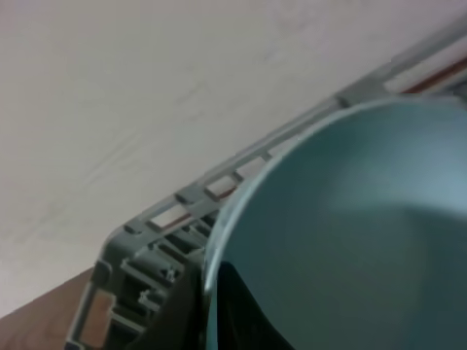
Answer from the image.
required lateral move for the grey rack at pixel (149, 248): left
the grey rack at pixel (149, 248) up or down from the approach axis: down
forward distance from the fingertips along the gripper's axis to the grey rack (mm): 261
